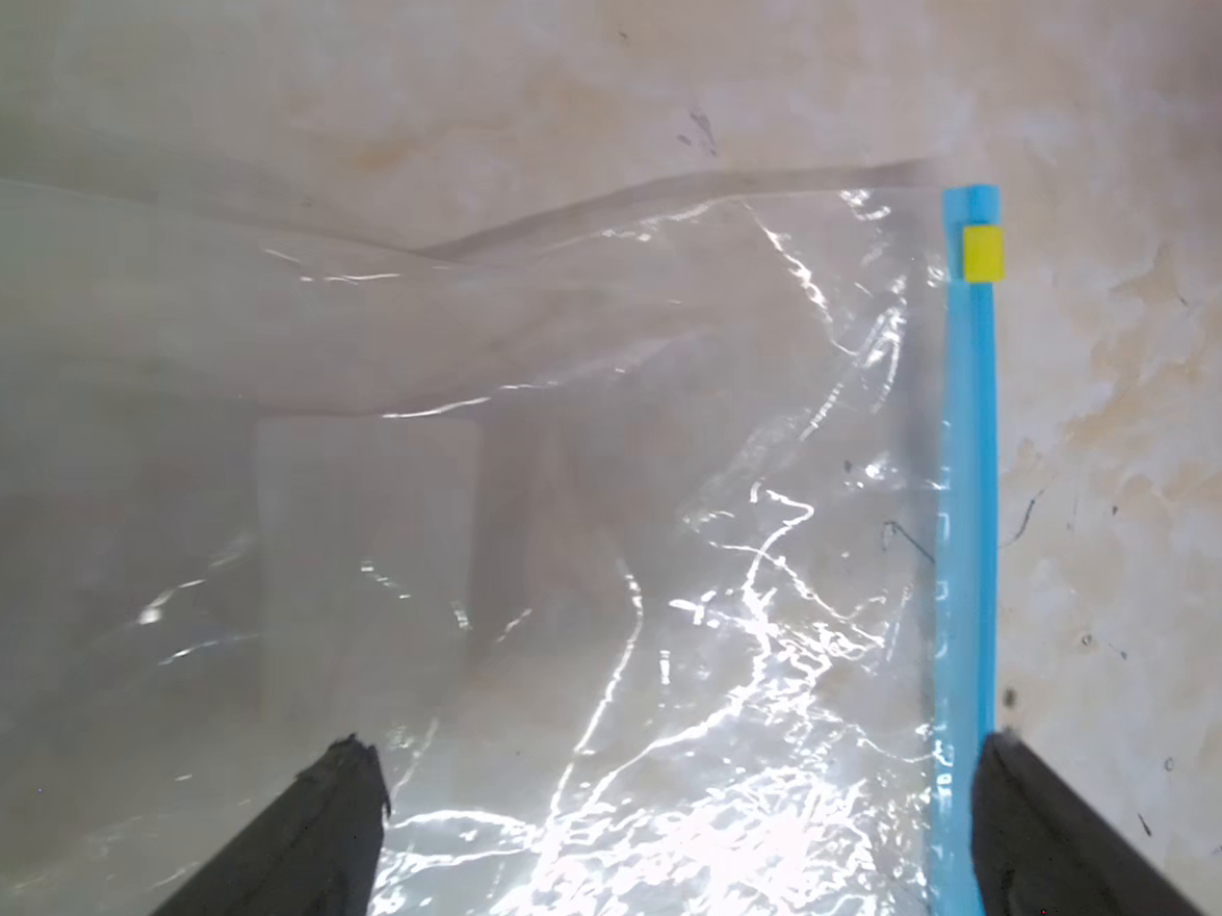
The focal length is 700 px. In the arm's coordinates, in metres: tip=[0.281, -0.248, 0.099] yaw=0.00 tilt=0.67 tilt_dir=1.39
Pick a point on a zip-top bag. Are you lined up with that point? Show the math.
Zip-top bag: pixel (612, 546)
Where the gripper would land if lowered vertically: (614, 666)
Error right in the image ≈ -0.001 m
Error up in the image ≈ 0.028 m
Image right, in the arm's axes = (cos(yaw), sin(yaw)) = (cos(0.00), sin(0.00)) = (1.000, 0.000)
Image up, in the arm's axes = (-sin(yaw), cos(yaw)) = (0.000, 1.000)
Move = error right * image right + error up * image up = -0.001 * (1.000, 0.000) + 0.028 * (0.000, 1.000) = (-0.001, 0.028) m
Target = tip + move = (0.281, -0.248) + (-0.001, 0.028) = (0.280, -0.220) m
Distance to move = sqrt((-0.001)^2 + 0.028^2) = 0.028 m
Lined up (within 0.02 m)? 0.028 >= 0.02, so no
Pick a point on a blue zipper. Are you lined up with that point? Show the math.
Blue zipper: pixel (969, 495)
Where the gripper would land if lowered vertically: (614, 666)
Error right in the image ≈ 0.101 m
Error up in the image ≈ 0.041 m
Image right, in the arm's axes = (cos(yaw), sin(yaw)) = (cos(0.00), sin(0.00)) = (1.000, 0.000)
Image up, in the arm's axes = (-sin(yaw), cos(yaw)) = (0.000, 1.000)
Move = error right * image right + error up * image up = 0.101 * (1.000, 0.000) + 0.041 * (0.000, 1.000) = (0.101, 0.041) m
Target = tip + move = (0.281, -0.248) + (0.101, 0.041) = (0.382, -0.207) m
Distance to move = sqrt(0.101^2 + 0.041^2) = 0.109 m
Lined up (within 0.02 m)? 0.109 >= 0.02, so no
